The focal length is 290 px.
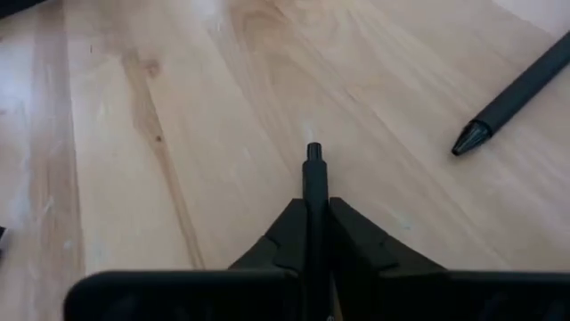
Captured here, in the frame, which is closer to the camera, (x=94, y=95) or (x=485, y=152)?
(x=485, y=152)

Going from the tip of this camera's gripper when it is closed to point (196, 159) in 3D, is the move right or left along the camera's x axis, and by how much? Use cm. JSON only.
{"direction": "left", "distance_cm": 3.3}

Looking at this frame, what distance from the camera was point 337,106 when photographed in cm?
7.4

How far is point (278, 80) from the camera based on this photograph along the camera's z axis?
3.15 inches

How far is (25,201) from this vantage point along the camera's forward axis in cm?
8.1

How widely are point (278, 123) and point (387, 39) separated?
41 millimetres

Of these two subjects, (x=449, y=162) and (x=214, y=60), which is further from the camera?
(x=214, y=60)

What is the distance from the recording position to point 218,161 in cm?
7.2

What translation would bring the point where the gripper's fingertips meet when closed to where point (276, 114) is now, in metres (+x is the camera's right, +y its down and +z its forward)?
(-0.013, -0.031, -0.034)

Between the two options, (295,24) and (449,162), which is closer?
(449,162)

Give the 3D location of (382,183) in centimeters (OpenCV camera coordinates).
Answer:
(2.2, 0.5, 6.5)

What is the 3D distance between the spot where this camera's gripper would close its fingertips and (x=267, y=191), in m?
0.05

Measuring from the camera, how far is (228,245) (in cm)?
6.3

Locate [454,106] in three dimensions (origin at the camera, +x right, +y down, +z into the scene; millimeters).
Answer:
(44, -14, 74)

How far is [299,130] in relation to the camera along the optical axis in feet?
0.24

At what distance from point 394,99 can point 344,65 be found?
0.02 meters

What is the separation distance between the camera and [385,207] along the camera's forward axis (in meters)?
0.06

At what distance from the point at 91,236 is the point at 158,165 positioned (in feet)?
0.07

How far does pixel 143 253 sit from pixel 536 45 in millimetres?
121

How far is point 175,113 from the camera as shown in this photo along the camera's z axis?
0.262ft

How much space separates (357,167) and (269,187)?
0.069 ft

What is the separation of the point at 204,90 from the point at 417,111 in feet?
0.19

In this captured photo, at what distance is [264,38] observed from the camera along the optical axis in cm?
8.7

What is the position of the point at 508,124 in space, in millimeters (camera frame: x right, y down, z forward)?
(53, -9, 68)
